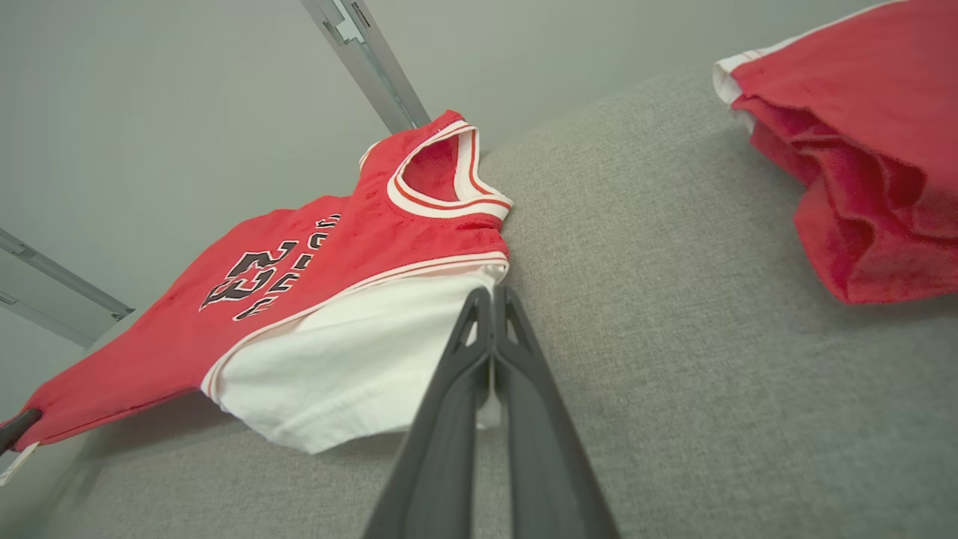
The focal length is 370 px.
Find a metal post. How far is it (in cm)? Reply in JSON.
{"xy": [367, 59], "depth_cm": 53.2}
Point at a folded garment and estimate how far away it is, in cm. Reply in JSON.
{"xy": [869, 165], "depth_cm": 11.1}
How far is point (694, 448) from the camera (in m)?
0.126
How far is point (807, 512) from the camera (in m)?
0.104
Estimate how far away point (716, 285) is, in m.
0.159
